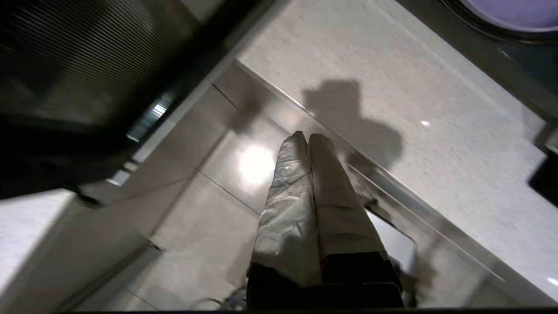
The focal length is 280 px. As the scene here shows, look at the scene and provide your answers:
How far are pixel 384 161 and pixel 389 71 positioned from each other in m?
0.116

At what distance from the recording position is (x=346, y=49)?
368mm

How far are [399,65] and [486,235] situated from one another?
249mm

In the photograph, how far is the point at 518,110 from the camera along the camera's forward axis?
36.1 centimetres

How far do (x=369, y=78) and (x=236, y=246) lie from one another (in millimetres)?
1085

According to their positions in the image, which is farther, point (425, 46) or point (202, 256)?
point (202, 256)

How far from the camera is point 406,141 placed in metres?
0.369

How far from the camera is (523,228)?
0.370m

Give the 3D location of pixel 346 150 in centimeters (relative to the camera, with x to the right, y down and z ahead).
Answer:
(9.1, -1.3, 38.4)

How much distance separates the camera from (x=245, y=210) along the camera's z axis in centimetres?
127.7

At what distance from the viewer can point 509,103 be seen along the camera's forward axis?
1.185 ft

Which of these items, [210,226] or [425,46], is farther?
[210,226]

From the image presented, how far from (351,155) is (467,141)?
0.148m

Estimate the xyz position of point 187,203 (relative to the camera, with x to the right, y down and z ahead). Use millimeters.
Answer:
(-408, 195, 1288)

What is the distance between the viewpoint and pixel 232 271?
1291 mm

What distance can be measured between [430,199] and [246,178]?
3.155 feet

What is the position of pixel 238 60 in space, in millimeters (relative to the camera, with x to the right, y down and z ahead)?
(-52, -131, 376)

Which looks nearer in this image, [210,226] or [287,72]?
[287,72]

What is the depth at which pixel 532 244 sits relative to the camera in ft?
1.216

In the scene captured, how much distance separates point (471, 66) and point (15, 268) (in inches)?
26.11

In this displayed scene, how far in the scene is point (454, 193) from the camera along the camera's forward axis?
1.212 ft
